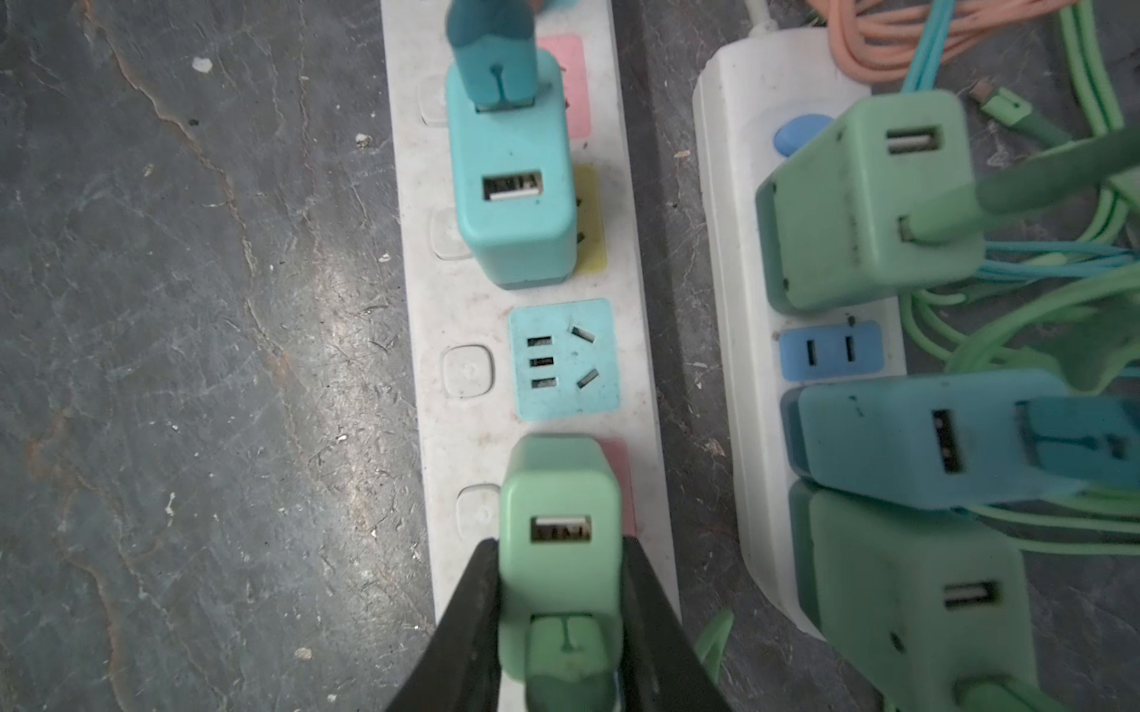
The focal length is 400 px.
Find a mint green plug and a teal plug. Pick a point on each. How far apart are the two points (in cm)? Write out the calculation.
Mint green plug: pixel (560, 498), depth ≈ 8.7 cm
Teal plug: pixel (516, 203), depth ≈ 9.0 cm
Gap across the image ≈ 6.2 cm
Depth gap = 9.0 − 8.7 = 0.3 cm
Distance = √(gap across the image² + depth gap²) = √(6.2² + 0.3²) = 6.2 cm
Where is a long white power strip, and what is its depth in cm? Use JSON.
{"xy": [769, 80], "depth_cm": 13.6}
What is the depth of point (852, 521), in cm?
10.1
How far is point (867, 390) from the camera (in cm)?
9.5
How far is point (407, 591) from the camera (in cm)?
15.6
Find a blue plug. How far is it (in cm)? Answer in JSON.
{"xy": [916, 441], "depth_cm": 8.5}
